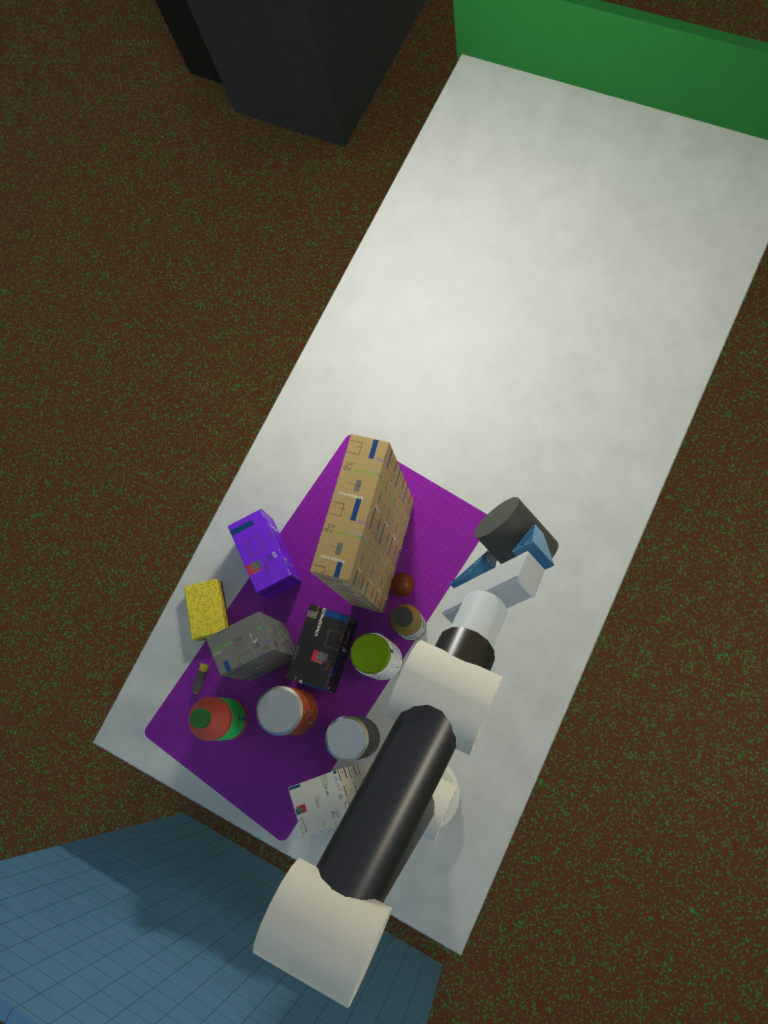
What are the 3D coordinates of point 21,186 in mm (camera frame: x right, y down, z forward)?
(-1162, -1044, 2575)

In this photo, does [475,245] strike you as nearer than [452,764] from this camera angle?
No

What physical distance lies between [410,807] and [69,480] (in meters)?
1.832

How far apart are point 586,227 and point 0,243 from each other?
1.920 m

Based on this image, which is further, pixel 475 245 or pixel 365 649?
pixel 475 245

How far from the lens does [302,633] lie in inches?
50.87

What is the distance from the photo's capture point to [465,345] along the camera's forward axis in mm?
1464

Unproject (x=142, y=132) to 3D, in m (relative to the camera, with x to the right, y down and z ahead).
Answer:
(-0.770, -1.210, 2.560)

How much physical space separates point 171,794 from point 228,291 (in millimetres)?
1403

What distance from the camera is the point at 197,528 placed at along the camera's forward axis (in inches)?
85.97

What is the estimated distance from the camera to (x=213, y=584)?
138.8cm

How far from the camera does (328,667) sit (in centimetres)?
127.2

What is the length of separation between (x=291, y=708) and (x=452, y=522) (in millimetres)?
413

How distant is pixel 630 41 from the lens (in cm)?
142.1

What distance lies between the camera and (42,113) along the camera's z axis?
2641 millimetres

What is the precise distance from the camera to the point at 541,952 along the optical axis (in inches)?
70.87

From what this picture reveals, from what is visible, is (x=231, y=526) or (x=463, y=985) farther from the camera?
(x=463, y=985)

